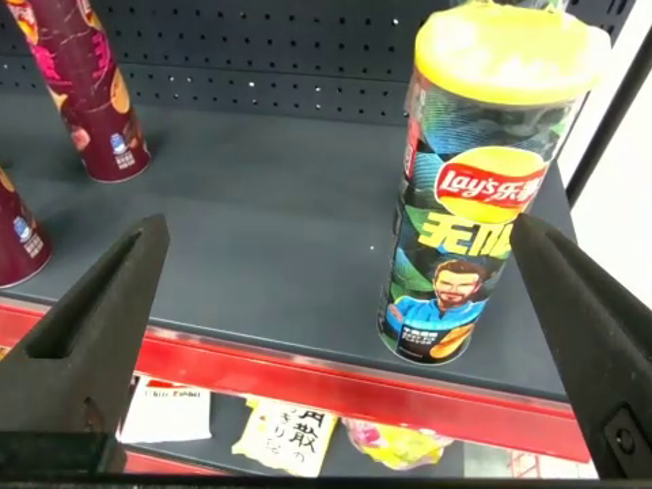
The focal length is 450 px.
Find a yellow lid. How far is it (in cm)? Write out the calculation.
Location: (508, 55)
Edge pixels: (415, 41), (602, 68)
Span in pixels = sqrt((602 - 415)^2 + (68 - 41)^2) = 189 px
True span: about 5.8 cm
Distance from the camera = focal length * true span / span in pixels = 450 * 5.8 / 189 = 13.8 cm
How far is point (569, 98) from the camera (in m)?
0.14
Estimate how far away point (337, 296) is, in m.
0.33
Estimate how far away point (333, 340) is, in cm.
30.6
